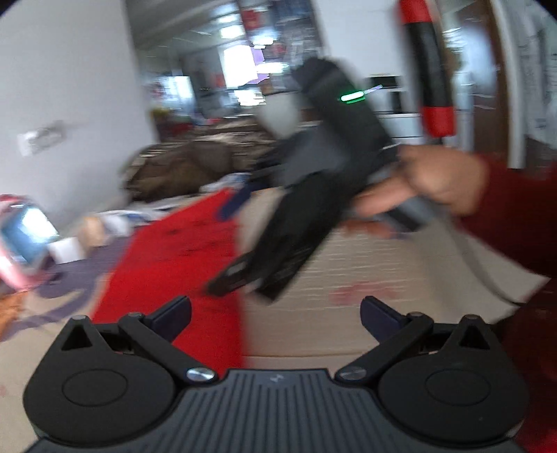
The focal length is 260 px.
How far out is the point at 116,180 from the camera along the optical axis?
95.6cm

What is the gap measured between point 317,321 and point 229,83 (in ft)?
12.523

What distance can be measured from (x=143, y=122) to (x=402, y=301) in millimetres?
1388

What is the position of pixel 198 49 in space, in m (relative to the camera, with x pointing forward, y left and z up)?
(2.930, 1.136, 2.733)

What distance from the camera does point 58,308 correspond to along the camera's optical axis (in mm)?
285

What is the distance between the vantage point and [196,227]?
39.3 centimetres

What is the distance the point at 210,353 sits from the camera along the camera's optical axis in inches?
7.36

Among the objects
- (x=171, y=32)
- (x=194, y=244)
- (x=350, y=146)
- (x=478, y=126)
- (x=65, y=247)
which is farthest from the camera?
(x=171, y=32)

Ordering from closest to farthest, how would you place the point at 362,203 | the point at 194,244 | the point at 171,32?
the point at 362,203, the point at 194,244, the point at 171,32

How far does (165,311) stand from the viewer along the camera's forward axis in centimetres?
10.8

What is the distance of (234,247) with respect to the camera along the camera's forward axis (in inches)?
12.58

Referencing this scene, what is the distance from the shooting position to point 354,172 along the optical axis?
15.2 centimetres

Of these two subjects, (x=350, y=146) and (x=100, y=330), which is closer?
(x=100, y=330)

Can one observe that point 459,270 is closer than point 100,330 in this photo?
No

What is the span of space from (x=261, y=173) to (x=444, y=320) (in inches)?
8.18

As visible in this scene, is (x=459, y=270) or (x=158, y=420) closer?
(x=158, y=420)

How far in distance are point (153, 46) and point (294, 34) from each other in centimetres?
196.4

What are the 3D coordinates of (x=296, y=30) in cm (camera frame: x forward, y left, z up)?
(199.8, -20.7, 207.9)

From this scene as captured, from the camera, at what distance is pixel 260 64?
2397 millimetres

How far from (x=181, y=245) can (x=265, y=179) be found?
0.180 m

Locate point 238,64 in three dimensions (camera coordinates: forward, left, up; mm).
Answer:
(3006, 517, 2391)

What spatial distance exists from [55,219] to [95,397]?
3.101 ft

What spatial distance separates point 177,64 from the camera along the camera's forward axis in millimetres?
3015
